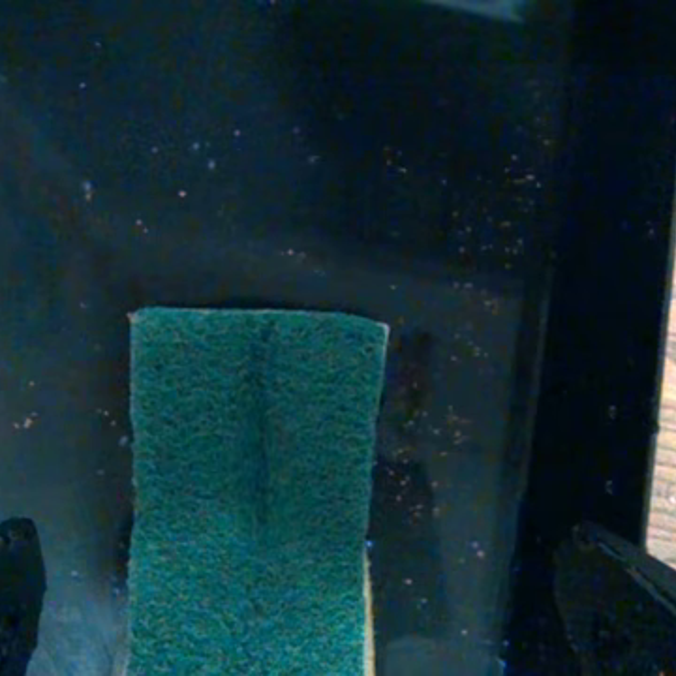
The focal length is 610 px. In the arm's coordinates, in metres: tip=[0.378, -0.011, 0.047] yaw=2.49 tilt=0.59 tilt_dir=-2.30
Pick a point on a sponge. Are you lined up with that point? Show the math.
Sponge: pixel (256, 382)
Spot straight below the gripper: (287, 516)
Gap right in the image ≈ -0.007 m
Gap up in the image ≈ 0.029 m
Image right, in the arm's axes = (cos(yaw), sin(yaw)) = (cos(2.49), sin(2.49)) = (-0.795, 0.606)
Image up, in the arm's axes = (-sin(yaw), cos(yaw)) = (-0.606, -0.795)
Move = gap right · image right + gap up · image up = -0.007 · (-0.795, 0.606) + 0.029 · (-0.606, -0.795) = (-0.012, -0.027) m
Target = tip + move = (0.378, -0.011) + (-0.012, -0.027) = (0.366, -0.038) m
Length of the move = √((-0.012)² + (-0.027)²) = 0.030 m
Lined up (within 0.02 m)? 0.030 ≥ 0.02, so no
